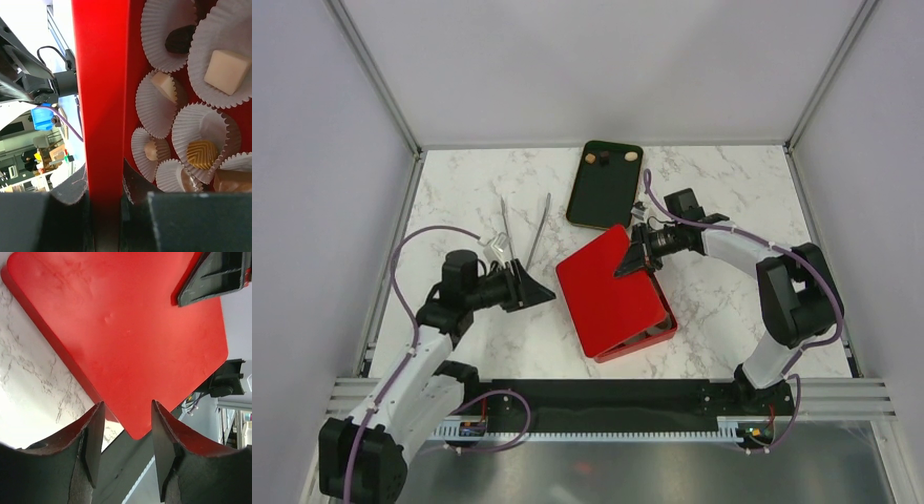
From where the picture was taken, the chocolates at pixel [226, 69] is about 16cm away.
From where the picture was taken, the spot at pixel [71, 29] is about 50cm away.
From where the picture was taken, the plain red lid at pixel [100, 78] is about 5cm away.
From where the picture was taken, the spot at pixel [69, 96] is about 68cm away.
From where the picture was taken, the spot at pixel [224, 70] is about 16cm away.
